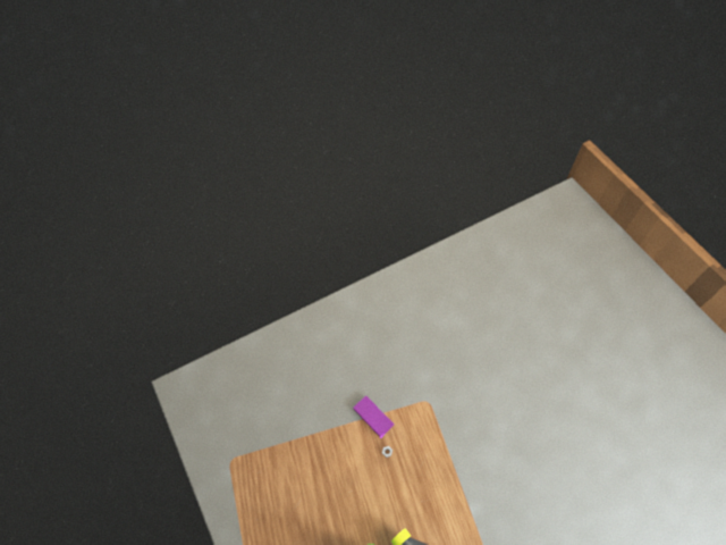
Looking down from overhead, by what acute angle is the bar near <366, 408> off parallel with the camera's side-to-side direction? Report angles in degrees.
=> Approx. 47 deg.
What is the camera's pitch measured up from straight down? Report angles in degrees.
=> Approx. 31 deg.
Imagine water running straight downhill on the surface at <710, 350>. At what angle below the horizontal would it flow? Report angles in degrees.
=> Approx. 0 deg.
